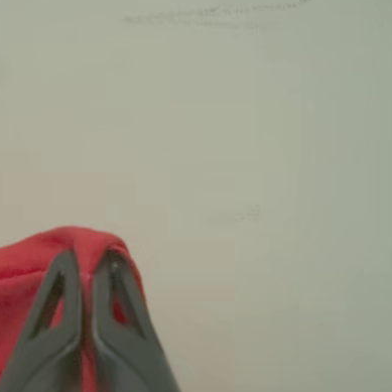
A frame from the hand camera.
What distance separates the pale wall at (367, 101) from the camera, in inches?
Measured from the camera, the pale wall at (367, 101) is 10.9in away.
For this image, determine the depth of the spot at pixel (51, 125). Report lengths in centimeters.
From the viewpoint of this photo, the spot at pixel (51, 125) is 27.1cm away.
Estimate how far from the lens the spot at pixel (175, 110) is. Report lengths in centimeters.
The depth of the spot at pixel (175, 110) is 27.3cm.
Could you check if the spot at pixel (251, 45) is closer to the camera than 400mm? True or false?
True
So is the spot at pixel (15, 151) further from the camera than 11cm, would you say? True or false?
True
